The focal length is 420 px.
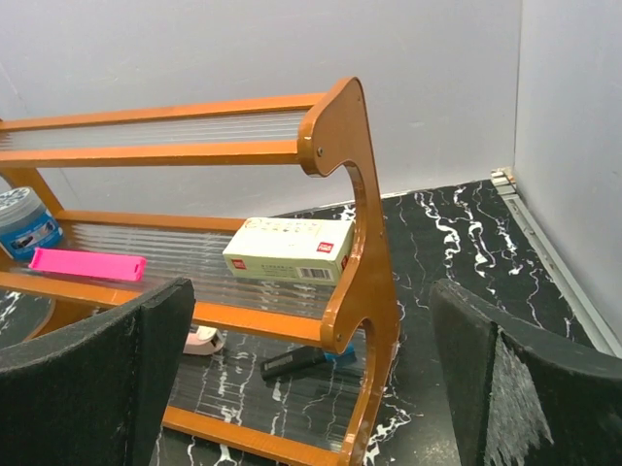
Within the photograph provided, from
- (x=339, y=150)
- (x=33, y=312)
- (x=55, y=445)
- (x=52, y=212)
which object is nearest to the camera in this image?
(x=55, y=445)

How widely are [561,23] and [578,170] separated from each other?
17.3 cm

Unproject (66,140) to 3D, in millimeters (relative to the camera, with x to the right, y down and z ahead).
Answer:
(-241, -92, 427)

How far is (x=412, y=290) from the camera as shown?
548 millimetres

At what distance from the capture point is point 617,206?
0.42 m

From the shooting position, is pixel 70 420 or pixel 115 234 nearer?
pixel 70 420

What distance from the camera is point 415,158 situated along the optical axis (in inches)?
28.67

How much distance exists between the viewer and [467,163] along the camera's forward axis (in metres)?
0.73

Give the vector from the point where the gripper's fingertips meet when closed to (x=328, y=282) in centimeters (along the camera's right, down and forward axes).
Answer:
(1.5, 2.2, 20.8)

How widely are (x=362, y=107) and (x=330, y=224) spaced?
0.10m

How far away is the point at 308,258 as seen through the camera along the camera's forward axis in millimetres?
349

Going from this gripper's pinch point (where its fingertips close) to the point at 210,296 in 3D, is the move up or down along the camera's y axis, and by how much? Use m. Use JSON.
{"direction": "down", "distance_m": 0.039}

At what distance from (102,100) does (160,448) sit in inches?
20.87

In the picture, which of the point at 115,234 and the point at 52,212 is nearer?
the point at 115,234

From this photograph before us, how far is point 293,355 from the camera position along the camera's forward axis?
0.47m

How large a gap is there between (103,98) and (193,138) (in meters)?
0.45

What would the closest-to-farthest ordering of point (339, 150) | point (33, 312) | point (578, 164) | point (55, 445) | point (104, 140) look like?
point (55, 445)
point (339, 150)
point (104, 140)
point (578, 164)
point (33, 312)

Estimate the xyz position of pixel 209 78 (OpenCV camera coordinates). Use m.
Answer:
(-0.157, -0.240, 0.661)

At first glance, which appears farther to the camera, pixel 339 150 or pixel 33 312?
pixel 33 312

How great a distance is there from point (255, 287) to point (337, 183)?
1.326 ft

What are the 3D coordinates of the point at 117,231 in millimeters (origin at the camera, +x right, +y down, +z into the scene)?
(-241, -2, 536)

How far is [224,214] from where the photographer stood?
80.0 cm

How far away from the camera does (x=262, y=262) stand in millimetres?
372

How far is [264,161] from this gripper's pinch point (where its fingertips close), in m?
0.15

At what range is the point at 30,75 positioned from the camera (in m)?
0.67

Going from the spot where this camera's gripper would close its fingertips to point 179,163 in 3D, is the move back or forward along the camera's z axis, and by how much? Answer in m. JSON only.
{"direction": "forward", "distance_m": 0.160}

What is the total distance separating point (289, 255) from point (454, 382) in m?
0.25
